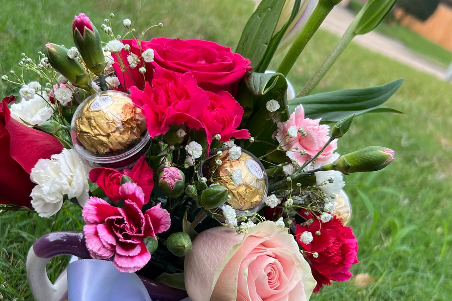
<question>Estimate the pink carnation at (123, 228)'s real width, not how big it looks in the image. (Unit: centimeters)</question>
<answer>3.4 cm</answer>
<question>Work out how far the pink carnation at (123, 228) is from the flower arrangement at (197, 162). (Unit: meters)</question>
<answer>0.050 m</answer>
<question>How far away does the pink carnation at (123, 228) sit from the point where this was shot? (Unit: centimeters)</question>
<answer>28.8 cm</answer>
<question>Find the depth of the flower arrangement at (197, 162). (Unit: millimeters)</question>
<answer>318 mm</answer>
